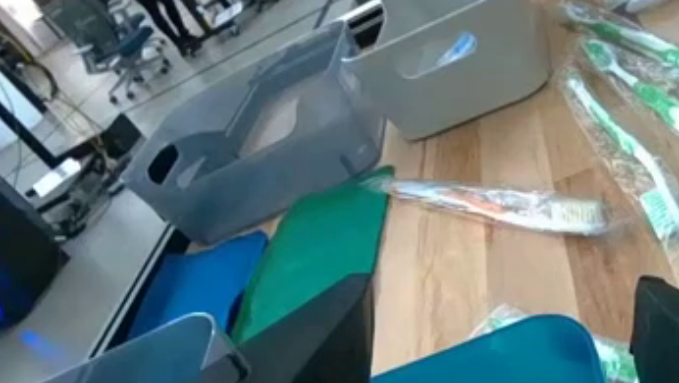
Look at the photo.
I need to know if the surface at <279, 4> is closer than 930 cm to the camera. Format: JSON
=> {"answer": true}
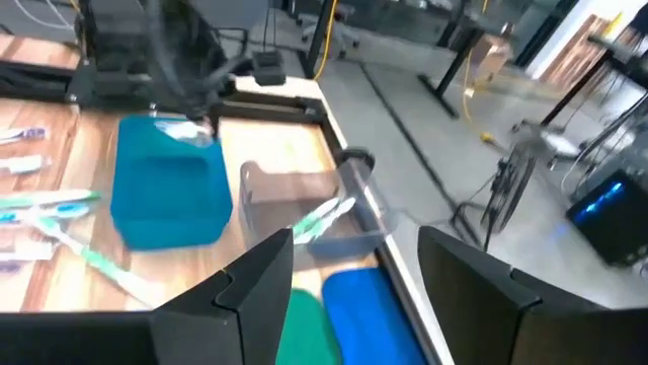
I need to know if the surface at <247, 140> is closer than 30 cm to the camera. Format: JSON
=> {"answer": false}
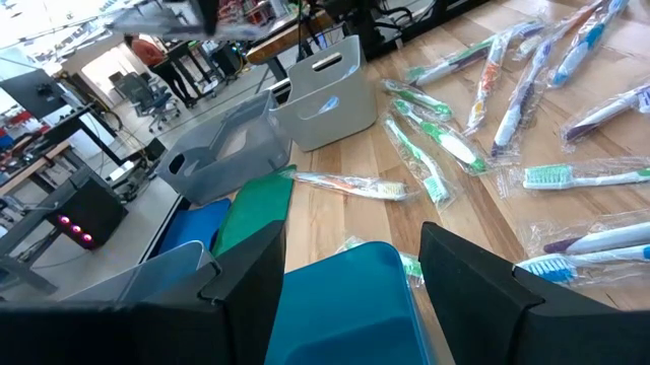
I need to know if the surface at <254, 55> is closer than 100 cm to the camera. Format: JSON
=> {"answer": false}
